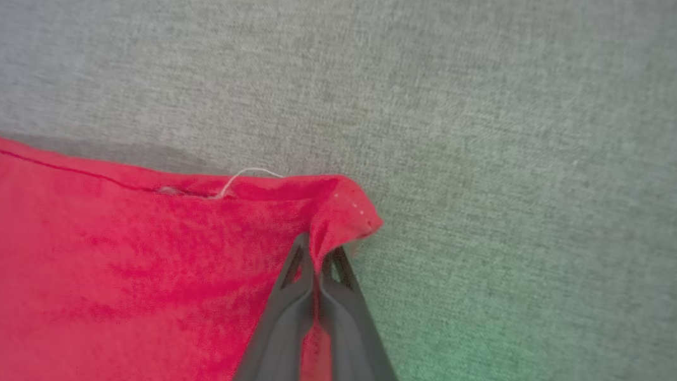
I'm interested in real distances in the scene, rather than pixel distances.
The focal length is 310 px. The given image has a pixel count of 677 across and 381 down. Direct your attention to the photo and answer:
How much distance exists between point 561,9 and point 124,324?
177 mm

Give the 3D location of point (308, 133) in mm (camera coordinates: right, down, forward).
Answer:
(-10, -19, 103)

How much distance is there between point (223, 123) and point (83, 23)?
0.077m

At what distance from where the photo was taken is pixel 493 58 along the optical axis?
10.2 cm

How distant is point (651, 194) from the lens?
9.7cm

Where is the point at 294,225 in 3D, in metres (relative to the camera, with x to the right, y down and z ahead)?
(-0.014, 0.011, 0.095)

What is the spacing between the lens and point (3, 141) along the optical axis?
10.3 centimetres

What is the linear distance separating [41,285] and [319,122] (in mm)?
114

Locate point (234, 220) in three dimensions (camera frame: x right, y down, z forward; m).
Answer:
(-0.033, 0.010, 0.095)

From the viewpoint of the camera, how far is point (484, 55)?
103 mm

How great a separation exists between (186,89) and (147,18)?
0.036 meters

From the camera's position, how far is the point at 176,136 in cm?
10.6

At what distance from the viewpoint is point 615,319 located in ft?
0.316

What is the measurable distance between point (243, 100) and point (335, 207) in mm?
51

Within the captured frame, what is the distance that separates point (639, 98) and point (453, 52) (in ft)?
0.191

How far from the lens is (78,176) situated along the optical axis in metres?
0.100

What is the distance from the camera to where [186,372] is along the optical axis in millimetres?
96

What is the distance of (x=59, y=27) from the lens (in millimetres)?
114
